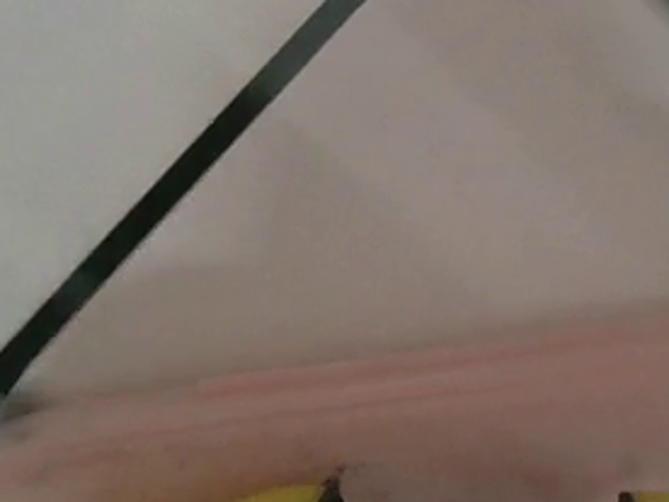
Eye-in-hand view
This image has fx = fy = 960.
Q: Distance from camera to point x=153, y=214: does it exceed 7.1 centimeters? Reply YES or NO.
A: YES
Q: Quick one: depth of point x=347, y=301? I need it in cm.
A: Approximately 12.7 centimeters
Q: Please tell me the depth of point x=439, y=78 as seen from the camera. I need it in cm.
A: Approximately 12.8 centimeters
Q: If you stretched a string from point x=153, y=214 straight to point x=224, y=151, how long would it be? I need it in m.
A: Approximately 0.012 meters
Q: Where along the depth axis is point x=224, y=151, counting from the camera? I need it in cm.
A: Approximately 12.5 centimeters
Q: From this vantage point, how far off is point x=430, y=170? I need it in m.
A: Approximately 0.128 meters
